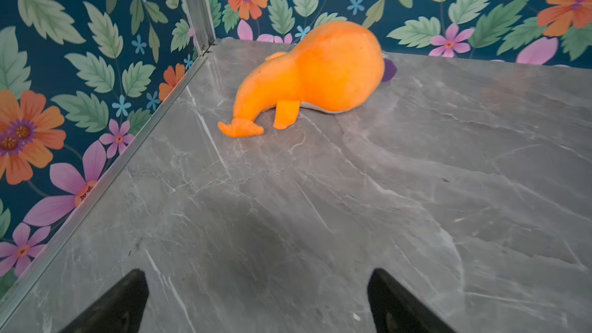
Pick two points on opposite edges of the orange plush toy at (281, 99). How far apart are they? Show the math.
Actual span ~ 21.7 cm
Endpoints: (226, 134), (378, 41)
Span in the image = sqrt((378 - 226)**2 + (134 - 41)**2) = 178 px
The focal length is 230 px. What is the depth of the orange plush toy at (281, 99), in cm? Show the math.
Distance from the camera = focal length * actual span / span in the image = 230 * 21.7 / 178 = 28.0 cm
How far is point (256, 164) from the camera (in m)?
0.289
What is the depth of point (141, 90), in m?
0.401
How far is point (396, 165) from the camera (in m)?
0.271
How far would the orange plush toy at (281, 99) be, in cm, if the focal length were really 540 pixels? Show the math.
Distance from the camera = focal length * actual span / span in the image = 540 * 21.7 / 178 = 65.8 cm
